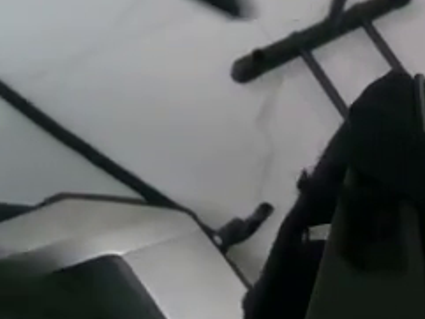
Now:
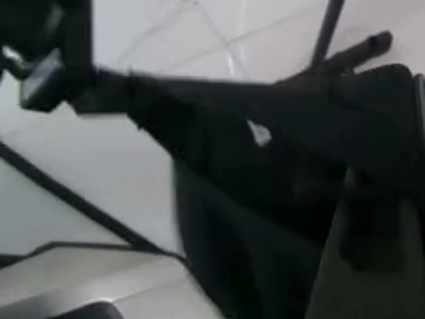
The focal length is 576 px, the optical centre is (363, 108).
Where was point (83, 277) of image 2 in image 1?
[93, 229]
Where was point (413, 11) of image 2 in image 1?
out of view
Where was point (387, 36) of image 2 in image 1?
out of view
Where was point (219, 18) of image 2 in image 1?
out of view
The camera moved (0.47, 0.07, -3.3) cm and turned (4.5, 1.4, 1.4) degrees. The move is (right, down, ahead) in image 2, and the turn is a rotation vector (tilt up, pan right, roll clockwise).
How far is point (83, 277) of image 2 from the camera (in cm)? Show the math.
Same point in image 1: (93, 229)
Lens distortion: small
With the camera's turn undone = (93, 229) rotated by (-4.5, -1.4, -1.4) degrees = (74, 286)
Parallax in x = 74 − 83 = -9 px, too small to triangulate
Estimated depth ≈ 67.5 cm
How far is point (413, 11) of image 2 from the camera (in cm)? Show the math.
Same point in image 1: out of view, so can't triangulate
Estimated depth ≈ 129.5 cm
